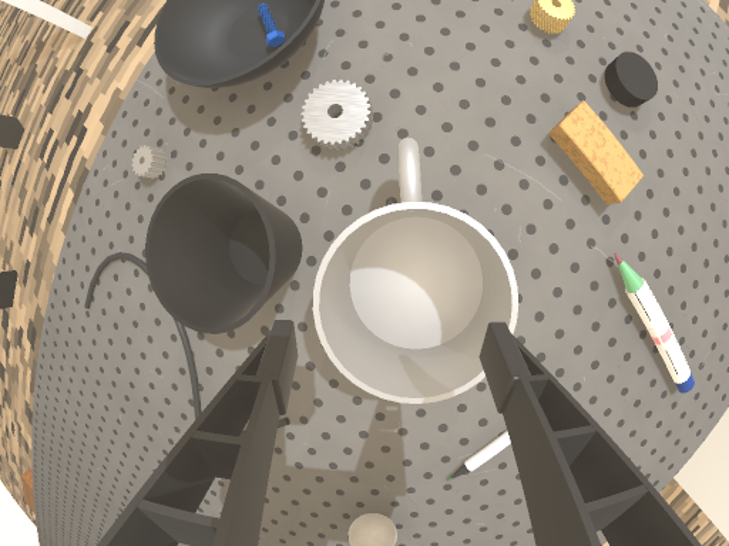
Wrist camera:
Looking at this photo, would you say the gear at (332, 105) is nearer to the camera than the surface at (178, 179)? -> Yep
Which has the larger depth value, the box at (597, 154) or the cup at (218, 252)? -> The cup
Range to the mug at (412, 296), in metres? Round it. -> 0.22m
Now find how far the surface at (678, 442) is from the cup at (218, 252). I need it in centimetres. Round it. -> 42cm
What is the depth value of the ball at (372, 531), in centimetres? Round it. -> 22cm
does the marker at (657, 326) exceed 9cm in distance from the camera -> Yep
